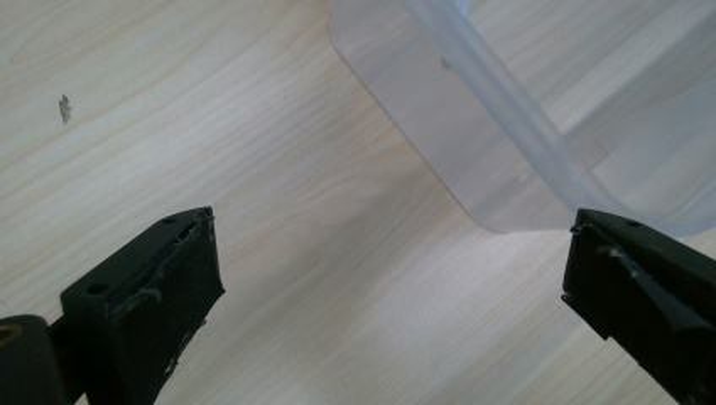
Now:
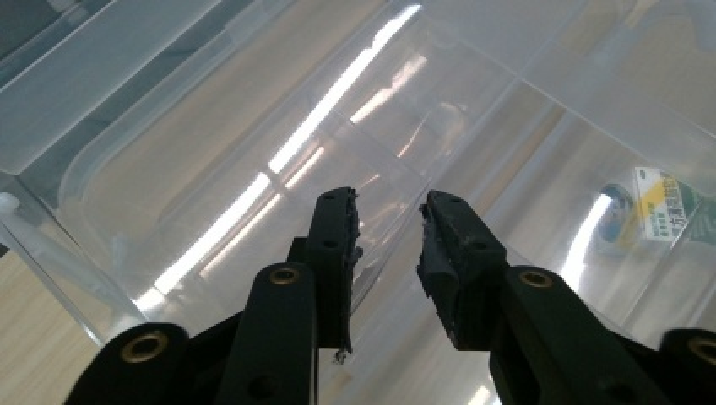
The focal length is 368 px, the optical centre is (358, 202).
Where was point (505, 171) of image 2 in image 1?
out of view
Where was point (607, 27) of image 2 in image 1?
out of view
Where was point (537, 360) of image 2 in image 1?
on the gripper
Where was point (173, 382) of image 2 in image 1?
on the gripper
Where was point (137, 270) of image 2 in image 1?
out of view
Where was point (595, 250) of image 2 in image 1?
out of view
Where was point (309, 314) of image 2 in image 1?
on the gripper
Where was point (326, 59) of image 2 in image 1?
out of view
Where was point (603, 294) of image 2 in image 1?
out of view
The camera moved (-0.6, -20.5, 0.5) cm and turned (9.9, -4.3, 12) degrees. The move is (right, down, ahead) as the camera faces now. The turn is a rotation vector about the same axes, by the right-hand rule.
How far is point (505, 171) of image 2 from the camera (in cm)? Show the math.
Same point in image 1: out of view, so can't triangulate
Depth by eye ≈ 28.0 cm
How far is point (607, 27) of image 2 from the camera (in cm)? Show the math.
Same point in image 1: out of view, so can't triangulate
Depth by eye ≈ 31.9 cm
